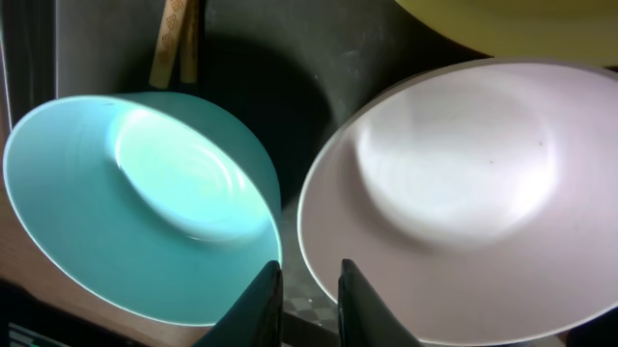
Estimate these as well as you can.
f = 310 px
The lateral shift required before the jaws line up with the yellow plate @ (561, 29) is 9.3 cm to the right.
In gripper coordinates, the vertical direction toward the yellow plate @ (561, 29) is up.
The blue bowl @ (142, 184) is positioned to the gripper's left.
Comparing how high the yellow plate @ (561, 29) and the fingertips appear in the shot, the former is higher.
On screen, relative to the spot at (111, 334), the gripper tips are higher.
